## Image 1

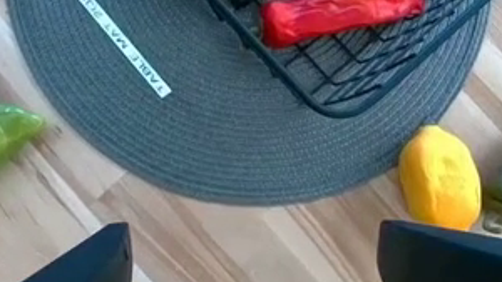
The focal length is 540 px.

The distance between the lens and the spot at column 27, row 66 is 38.9 centimeters.
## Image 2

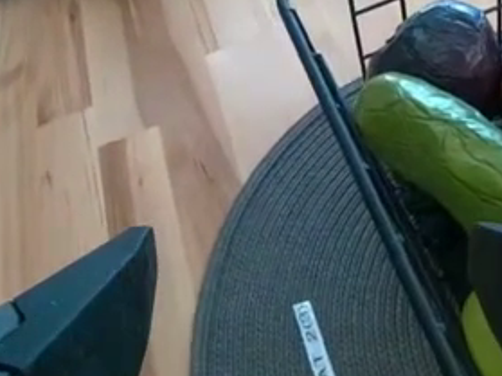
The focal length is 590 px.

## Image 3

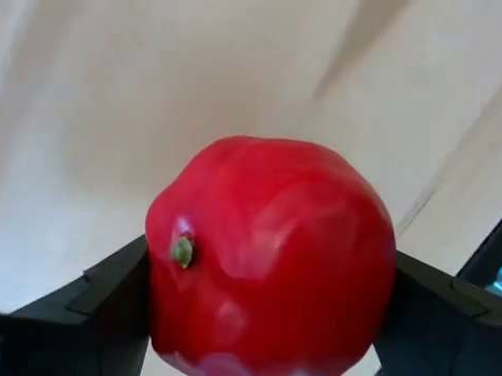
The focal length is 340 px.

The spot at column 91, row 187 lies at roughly 13.3 centimeters from the camera.
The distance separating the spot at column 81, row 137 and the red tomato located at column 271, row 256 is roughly 9.9 centimeters.
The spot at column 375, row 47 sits 13.8 centimeters from the camera.
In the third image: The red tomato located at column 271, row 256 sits 6.2 centimeters from the camera.
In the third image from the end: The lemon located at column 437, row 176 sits 36.5 centimeters from the camera.
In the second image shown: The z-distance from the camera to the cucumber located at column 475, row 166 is 19.5 centimeters.
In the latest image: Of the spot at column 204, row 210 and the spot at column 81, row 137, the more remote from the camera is the spot at column 81, row 137.
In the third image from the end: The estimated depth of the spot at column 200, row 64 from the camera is 40.3 centimeters.
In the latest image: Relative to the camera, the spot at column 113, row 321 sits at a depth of 6.3 centimeters.
